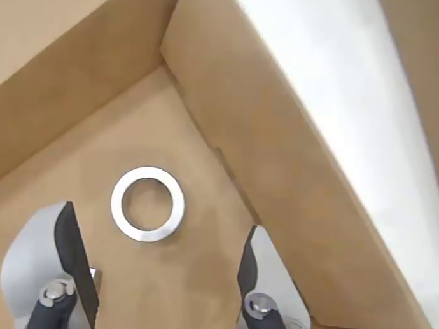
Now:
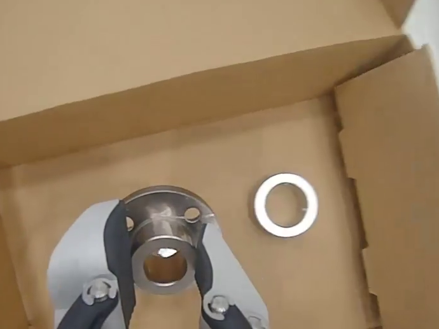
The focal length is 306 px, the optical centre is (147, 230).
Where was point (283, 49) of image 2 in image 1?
[26, 54]
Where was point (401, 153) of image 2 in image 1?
[238, 100]
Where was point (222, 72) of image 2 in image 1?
out of view
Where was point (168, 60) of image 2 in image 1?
out of view
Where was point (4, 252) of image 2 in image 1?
out of view
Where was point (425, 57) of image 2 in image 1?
out of view
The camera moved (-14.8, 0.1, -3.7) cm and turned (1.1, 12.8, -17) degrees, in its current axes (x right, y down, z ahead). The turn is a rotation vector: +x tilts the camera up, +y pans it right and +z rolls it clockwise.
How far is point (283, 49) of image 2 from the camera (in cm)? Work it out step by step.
Match in image 1: (26, 54)
Lens distortion: too large to triangulate
Depth by eye ≈ 17.8 cm
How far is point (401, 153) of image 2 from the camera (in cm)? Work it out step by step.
Match in image 1: (238, 100)
Lens distortion: too large to triangulate
Depth by eye ≈ 20.4 cm
